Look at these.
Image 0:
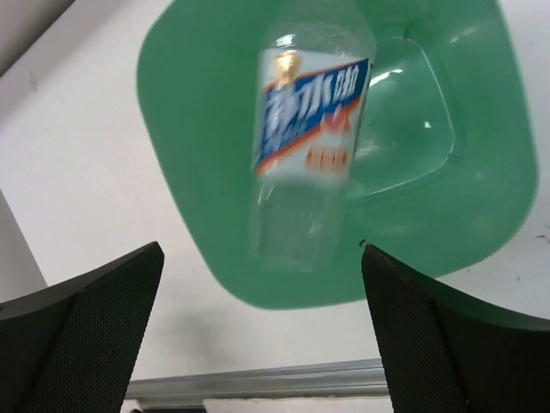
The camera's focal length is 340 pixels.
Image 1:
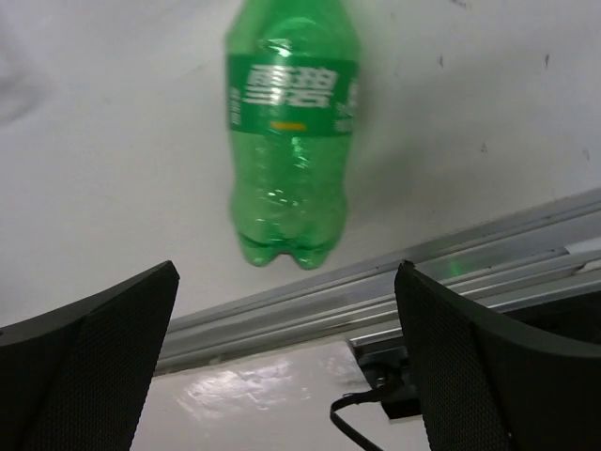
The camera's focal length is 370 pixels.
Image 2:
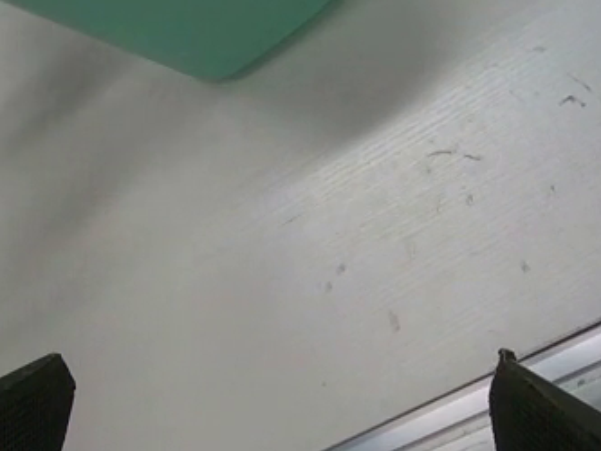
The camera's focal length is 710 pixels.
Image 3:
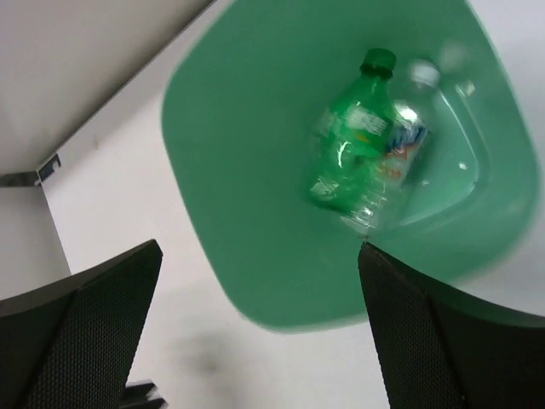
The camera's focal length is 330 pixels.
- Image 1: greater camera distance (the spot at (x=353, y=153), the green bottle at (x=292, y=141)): The spot at (x=353, y=153).
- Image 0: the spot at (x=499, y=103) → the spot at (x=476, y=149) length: 5.1 cm.
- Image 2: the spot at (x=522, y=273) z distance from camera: 44.3 cm.
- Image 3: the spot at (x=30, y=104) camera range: 61.2 cm.
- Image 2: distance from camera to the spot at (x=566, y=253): 43.4 cm.
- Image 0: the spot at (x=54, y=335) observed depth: 7.9 cm.
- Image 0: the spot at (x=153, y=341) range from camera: 69.6 cm.
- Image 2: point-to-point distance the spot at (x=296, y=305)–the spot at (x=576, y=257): 19.0 cm.
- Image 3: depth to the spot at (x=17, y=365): 6.8 cm.
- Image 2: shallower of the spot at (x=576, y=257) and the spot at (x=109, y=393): The spot at (x=576, y=257).
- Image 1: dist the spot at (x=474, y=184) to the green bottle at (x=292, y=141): 12.5 cm.
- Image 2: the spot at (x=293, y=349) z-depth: 50.1 cm.
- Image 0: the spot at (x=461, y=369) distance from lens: 6.8 cm.
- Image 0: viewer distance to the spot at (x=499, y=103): 35.6 cm.
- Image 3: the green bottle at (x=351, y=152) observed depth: 31.8 cm.
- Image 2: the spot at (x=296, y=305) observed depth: 50.3 cm.
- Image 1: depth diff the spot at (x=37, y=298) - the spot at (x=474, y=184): 9.7 cm.
